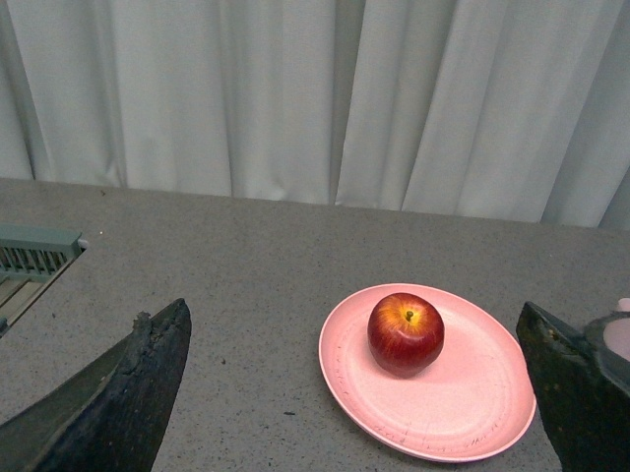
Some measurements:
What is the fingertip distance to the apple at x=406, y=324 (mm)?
Approx. 311 millimeters.
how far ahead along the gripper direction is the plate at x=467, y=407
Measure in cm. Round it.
Approx. 18 centimeters.
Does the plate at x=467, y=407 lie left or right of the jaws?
Right.
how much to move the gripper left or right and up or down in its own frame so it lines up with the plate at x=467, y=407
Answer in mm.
Right 145 millimeters; down 275 millimeters.
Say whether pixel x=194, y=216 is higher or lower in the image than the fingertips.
Higher.
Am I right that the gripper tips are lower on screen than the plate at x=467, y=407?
No.
